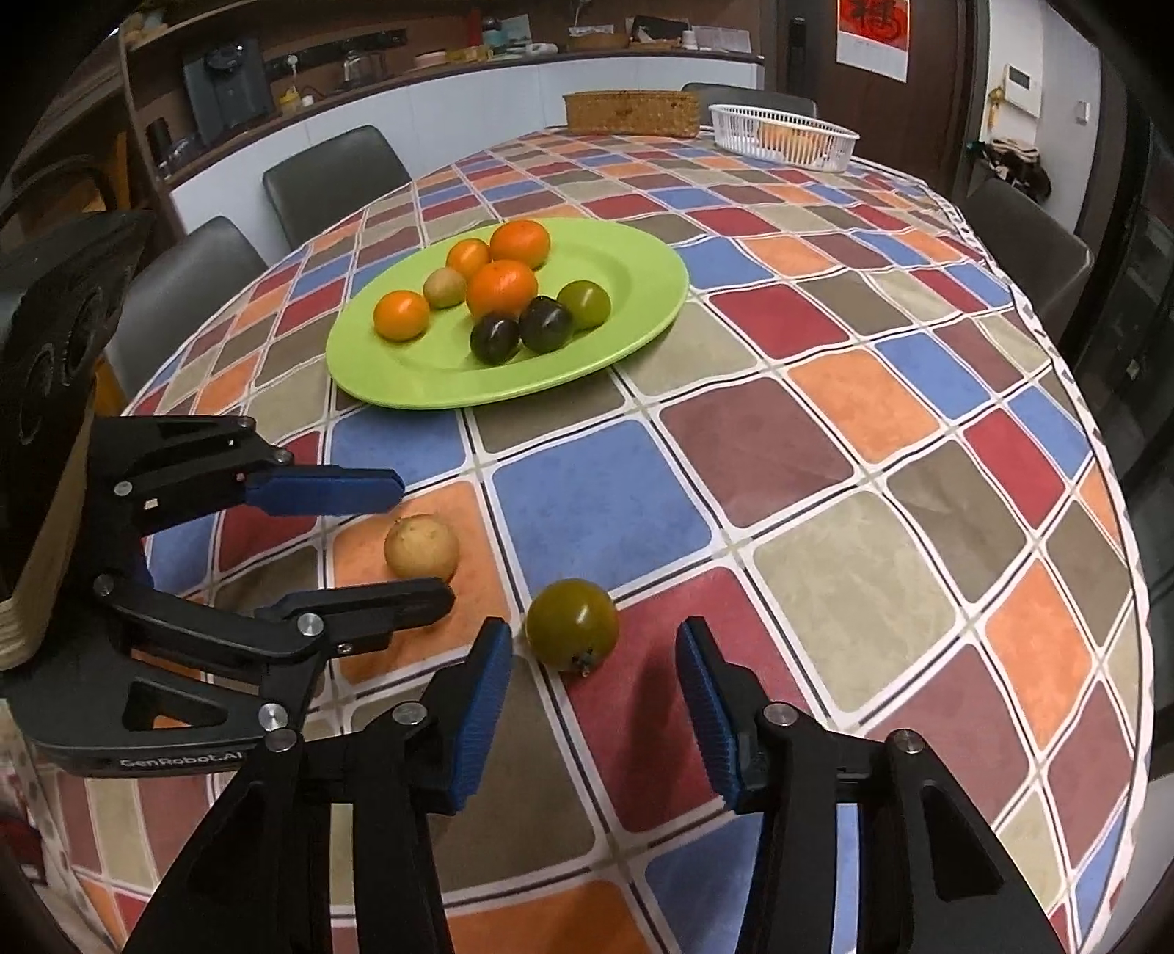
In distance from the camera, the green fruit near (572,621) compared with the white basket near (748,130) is closer.
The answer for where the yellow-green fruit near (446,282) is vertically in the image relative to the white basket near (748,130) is down.
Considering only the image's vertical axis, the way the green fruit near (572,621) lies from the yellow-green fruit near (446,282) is down.
